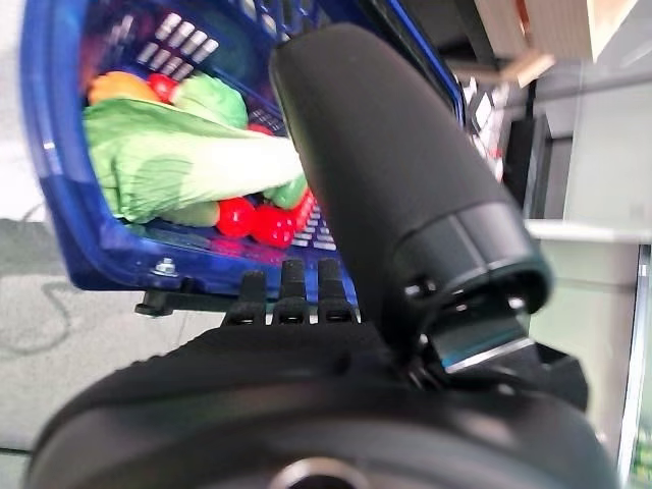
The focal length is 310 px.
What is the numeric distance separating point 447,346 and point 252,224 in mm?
442

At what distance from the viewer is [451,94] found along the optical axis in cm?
40.6

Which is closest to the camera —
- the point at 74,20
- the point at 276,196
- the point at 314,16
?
the point at 74,20

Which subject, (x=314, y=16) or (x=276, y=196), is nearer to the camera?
(x=314, y=16)

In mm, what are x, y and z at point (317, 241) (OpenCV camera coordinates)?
(-9, 4, 525)

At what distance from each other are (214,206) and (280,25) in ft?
0.773

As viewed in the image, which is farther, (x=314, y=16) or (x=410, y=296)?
(x=314, y=16)

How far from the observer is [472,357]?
0.185 feet

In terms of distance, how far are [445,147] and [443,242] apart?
2.0 cm

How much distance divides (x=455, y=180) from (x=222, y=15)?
0.368 meters

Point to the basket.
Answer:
[61,205]

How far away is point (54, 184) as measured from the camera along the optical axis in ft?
0.500

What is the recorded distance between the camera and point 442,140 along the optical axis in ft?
0.201

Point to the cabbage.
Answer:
[172,153]

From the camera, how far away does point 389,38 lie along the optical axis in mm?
333

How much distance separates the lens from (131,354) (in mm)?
472

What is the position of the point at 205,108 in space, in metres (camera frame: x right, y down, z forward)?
(-0.140, -0.157, 0.371)

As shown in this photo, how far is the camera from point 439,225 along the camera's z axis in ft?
0.176

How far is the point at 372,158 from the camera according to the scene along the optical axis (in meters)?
0.063
